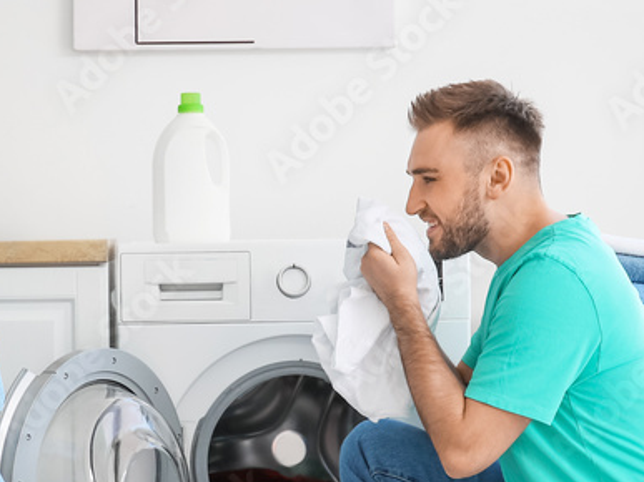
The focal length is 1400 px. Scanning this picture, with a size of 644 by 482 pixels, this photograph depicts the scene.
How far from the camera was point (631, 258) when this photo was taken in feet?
7.50

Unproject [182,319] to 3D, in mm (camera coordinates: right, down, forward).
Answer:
(-230, 130, 2299)

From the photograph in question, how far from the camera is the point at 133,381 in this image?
212 centimetres

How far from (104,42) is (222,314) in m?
0.80

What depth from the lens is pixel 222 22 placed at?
9.37 ft

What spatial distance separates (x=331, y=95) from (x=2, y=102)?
669 millimetres

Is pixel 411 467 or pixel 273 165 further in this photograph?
pixel 273 165

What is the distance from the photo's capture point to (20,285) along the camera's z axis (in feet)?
7.54

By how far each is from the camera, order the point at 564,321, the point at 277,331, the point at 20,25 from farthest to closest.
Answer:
the point at 20,25 → the point at 277,331 → the point at 564,321

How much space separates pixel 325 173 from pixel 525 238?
2.95 feet

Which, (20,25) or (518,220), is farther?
(20,25)

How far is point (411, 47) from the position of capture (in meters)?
2.90

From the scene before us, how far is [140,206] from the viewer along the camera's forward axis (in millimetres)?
2858

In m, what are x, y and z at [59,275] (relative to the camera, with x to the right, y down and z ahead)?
(-0.43, 0.06, 2.30)

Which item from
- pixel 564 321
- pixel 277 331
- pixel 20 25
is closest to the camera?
pixel 564 321

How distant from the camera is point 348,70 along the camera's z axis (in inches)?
114

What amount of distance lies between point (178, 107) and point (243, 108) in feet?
0.69

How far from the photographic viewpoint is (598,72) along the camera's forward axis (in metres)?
2.93

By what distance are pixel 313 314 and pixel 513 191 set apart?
17.8 inches

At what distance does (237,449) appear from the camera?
7.50ft

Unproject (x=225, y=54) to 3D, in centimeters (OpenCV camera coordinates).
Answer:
(-20, -38, 288)

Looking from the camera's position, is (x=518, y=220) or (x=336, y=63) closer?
(x=518, y=220)

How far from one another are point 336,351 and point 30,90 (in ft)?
3.69
